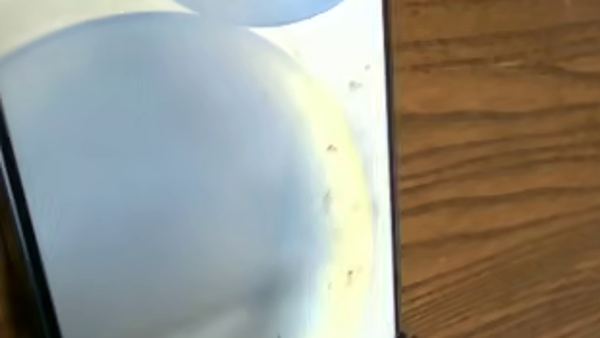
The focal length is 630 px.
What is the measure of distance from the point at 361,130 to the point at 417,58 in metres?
0.032

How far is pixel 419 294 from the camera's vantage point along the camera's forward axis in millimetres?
162

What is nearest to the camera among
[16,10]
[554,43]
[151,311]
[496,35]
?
[16,10]

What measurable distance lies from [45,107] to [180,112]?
2.0 cm

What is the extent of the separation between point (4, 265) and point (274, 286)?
4.6cm

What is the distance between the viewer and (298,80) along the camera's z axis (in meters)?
0.105

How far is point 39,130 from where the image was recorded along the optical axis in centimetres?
7.6

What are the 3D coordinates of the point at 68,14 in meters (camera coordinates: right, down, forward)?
(-0.029, -0.020, 0.076)

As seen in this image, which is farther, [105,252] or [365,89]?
[365,89]

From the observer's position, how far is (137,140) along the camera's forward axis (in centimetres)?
8.6

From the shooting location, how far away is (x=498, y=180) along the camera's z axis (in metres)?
0.177

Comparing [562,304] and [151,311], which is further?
[562,304]

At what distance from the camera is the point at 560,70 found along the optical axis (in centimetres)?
18.9

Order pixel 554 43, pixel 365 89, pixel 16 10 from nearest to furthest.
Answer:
1. pixel 16 10
2. pixel 365 89
3. pixel 554 43

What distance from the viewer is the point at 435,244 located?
0.162 metres

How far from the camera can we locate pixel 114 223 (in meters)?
0.086

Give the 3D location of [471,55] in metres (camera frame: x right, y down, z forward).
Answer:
(0.039, -0.026, 0.155)

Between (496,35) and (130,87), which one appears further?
(496,35)

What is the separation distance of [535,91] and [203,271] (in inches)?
4.66

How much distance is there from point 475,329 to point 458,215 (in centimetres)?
4.0

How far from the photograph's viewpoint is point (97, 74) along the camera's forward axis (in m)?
0.080

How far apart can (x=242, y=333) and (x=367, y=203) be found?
35 millimetres

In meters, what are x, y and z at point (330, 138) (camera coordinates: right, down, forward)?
(0.005, -0.005, 0.113)
